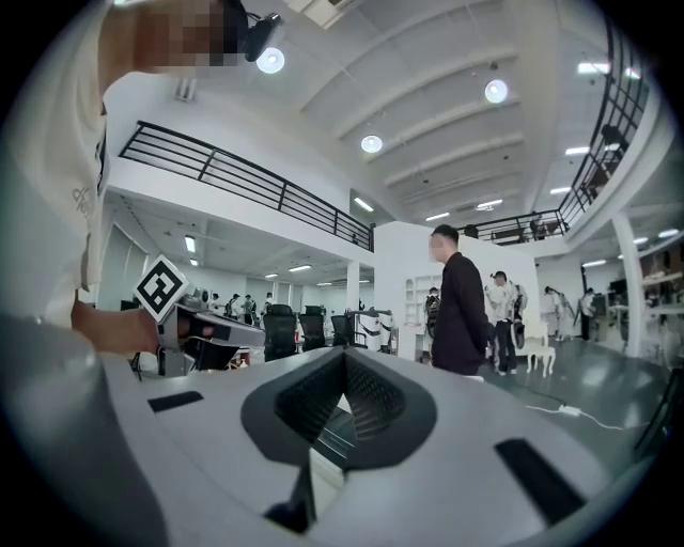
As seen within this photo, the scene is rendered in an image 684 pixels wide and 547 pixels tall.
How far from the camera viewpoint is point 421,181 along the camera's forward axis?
5.62 m

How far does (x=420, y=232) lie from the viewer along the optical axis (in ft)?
12.60

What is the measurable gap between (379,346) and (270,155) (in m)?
4.79

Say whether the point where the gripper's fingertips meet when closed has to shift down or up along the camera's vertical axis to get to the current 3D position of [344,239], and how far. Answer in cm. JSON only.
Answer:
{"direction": "up", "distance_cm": 80.9}

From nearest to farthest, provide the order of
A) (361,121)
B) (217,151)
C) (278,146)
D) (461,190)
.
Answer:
(217,151) → (278,146) → (361,121) → (461,190)

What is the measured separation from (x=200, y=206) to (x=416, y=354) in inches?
183.07

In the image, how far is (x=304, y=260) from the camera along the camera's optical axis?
4.86 metres

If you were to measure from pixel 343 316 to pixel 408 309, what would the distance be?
5.389 ft

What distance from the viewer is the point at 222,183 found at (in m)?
2.19

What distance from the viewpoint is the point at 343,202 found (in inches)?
179.94

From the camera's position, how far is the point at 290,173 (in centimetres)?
329.5

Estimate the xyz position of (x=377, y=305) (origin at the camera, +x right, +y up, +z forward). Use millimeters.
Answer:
(915, -934, 4256)

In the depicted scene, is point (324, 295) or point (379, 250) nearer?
point (379, 250)

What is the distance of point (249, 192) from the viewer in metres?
2.56

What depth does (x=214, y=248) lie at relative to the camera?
3.75 meters

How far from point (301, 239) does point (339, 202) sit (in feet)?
6.83

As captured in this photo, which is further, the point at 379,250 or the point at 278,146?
the point at 379,250

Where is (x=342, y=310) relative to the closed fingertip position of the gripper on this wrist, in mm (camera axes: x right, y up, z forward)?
(-58, -1702, 6865)

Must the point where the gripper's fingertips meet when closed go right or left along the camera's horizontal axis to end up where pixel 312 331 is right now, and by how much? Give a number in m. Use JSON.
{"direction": "left", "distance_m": 0.507}

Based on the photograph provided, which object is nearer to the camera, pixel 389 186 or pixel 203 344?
pixel 203 344

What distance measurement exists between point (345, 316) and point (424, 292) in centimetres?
189.8

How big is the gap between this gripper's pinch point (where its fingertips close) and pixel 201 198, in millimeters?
2885

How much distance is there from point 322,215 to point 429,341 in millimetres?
3905

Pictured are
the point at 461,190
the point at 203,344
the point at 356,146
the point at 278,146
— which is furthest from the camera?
the point at 461,190

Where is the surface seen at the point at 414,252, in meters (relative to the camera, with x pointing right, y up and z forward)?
(1.756, 0.449, 3.837)

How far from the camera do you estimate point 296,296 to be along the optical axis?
6.60 m

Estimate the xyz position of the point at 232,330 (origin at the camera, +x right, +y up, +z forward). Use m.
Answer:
(-0.152, -0.082, 0.187)
